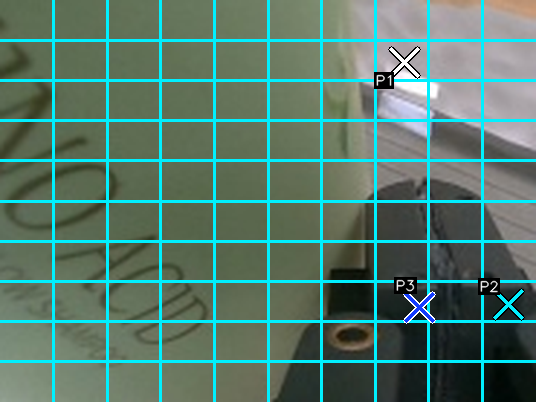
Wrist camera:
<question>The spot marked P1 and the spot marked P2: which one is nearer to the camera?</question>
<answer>spot marked P2</answer>
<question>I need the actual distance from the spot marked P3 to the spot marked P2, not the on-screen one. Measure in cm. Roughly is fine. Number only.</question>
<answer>1</answer>
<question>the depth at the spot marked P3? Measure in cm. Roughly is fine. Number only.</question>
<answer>8</answer>
